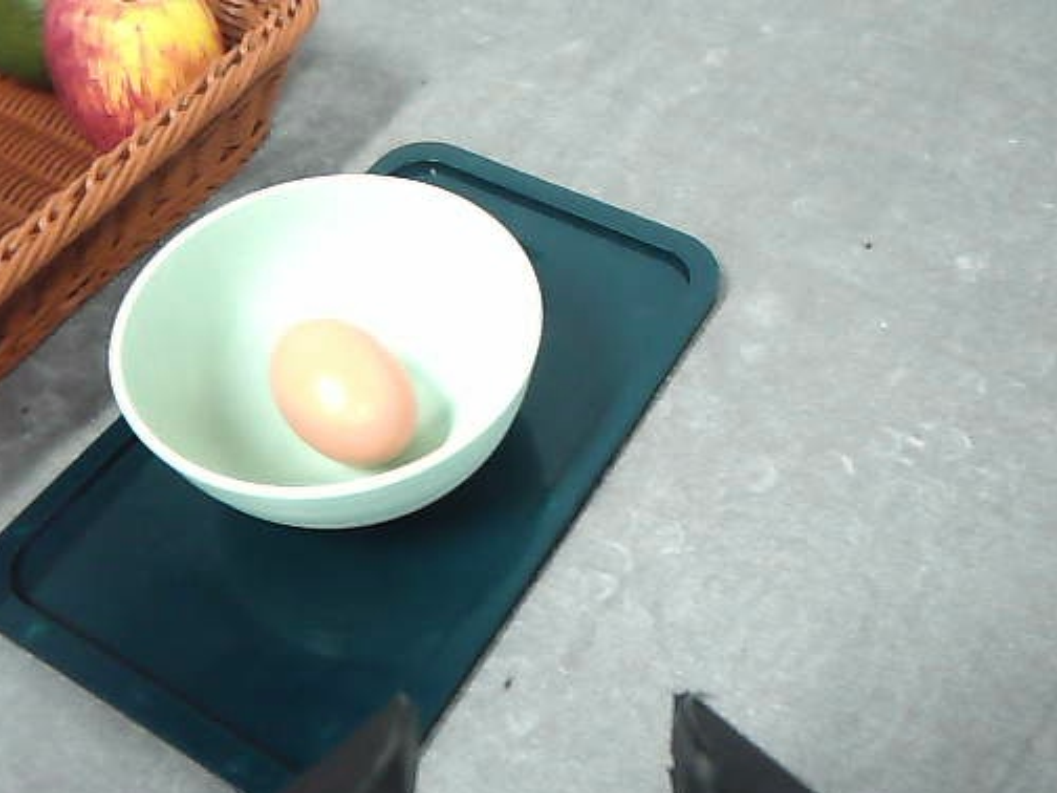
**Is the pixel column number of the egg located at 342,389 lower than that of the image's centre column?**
yes

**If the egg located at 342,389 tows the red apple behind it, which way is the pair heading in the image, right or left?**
right

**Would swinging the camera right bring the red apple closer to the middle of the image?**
no

